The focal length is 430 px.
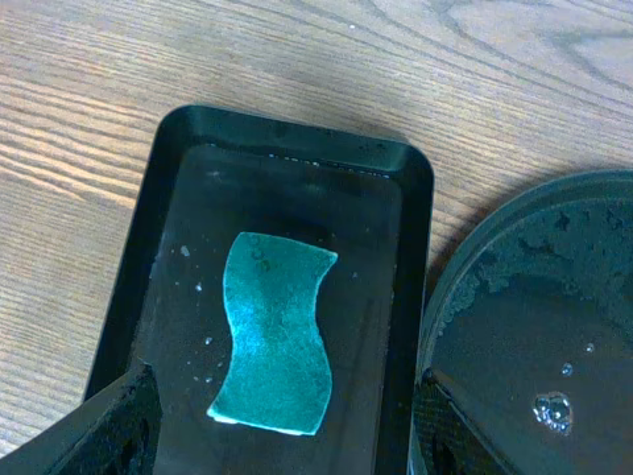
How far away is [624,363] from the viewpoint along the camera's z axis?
0.312 meters

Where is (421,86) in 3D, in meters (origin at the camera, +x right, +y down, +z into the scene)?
(0.085, -0.124, 0.357)

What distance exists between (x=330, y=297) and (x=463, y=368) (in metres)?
0.102

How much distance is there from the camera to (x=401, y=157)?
30.3 centimetres

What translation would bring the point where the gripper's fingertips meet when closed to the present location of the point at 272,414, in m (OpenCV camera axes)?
(-0.018, 0.068, 0.150)

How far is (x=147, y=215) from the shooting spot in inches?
11.00

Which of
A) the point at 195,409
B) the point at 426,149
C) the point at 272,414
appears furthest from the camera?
the point at 426,149

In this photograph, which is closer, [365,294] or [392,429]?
[392,429]

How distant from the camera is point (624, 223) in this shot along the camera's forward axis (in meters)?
0.340

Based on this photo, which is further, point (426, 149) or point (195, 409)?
point (426, 149)

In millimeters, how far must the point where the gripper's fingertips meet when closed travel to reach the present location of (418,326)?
193

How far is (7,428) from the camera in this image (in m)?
0.254

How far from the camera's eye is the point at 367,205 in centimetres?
32.0

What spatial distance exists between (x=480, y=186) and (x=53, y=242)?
1.041 ft

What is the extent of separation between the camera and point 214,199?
307 millimetres

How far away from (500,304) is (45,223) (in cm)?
32.7

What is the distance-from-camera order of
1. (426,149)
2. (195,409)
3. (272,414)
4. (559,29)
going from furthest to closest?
(559,29) > (426,149) > (195,409) > (272,414)

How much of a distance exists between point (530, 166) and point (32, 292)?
1.247ft

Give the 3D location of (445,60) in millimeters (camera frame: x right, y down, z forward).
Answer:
(108, -149, 367)

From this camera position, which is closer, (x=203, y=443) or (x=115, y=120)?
(x=203, y=443)

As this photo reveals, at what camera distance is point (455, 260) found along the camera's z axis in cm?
30.4

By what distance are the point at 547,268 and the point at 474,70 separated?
6.80 inches

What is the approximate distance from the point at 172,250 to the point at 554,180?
285mm

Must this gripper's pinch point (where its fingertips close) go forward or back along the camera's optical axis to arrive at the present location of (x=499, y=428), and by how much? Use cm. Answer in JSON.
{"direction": "back", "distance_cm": 2.7}

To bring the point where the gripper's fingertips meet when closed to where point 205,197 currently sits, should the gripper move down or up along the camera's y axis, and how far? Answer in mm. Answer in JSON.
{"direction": "up", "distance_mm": 63}

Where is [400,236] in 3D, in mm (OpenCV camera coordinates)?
(60, -1, 315)

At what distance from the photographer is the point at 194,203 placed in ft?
0.998
